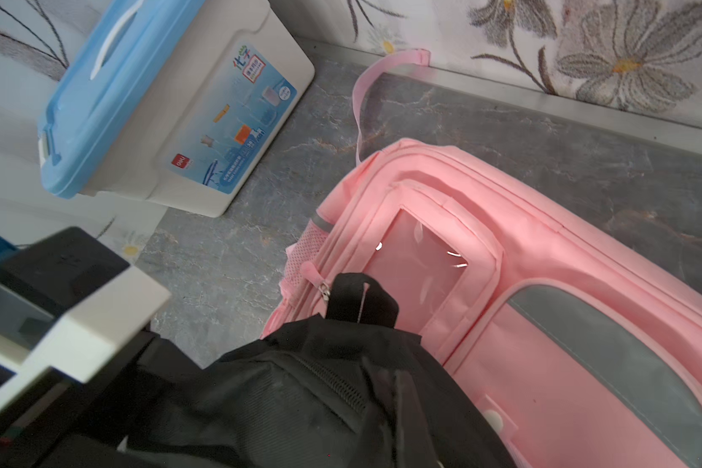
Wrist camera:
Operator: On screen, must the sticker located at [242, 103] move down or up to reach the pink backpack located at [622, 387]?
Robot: Down
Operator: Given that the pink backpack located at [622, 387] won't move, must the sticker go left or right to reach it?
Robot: Right
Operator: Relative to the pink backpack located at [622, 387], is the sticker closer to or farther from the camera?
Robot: Farther
